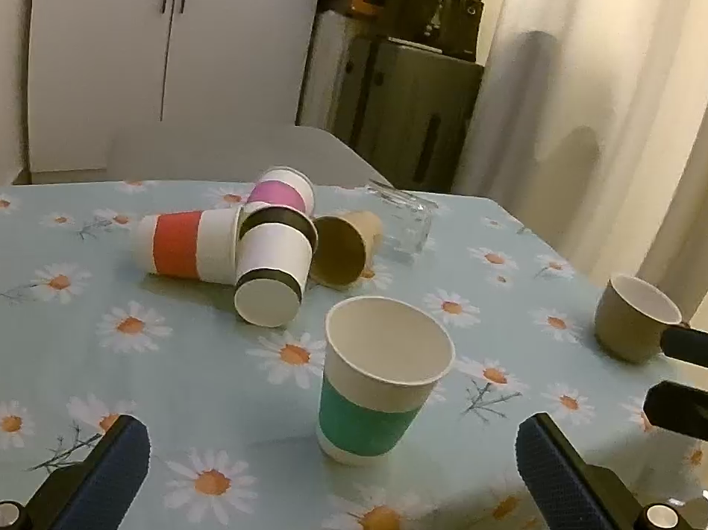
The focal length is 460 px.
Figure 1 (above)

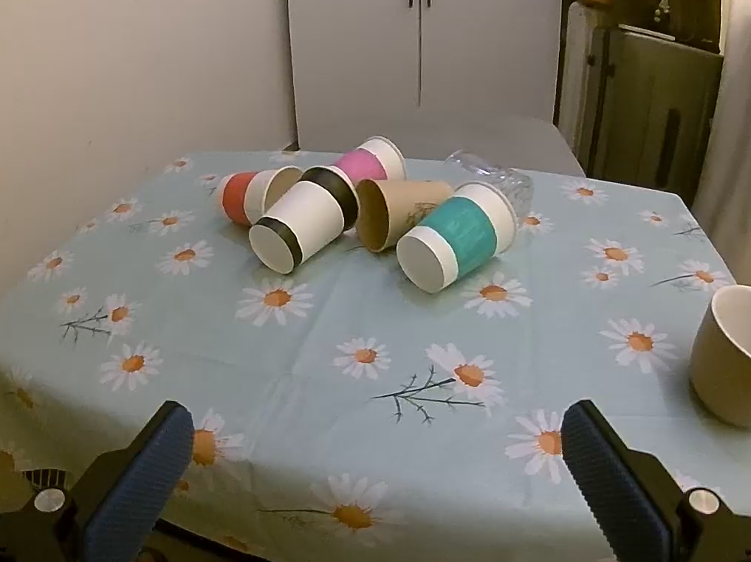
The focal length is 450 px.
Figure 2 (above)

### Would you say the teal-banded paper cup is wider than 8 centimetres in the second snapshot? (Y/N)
N

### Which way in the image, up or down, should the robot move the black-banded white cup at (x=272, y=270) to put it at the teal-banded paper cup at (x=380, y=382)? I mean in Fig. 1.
down

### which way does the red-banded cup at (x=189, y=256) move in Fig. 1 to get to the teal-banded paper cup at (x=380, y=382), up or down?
down

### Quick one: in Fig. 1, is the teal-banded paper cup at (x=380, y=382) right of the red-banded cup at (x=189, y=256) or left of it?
right

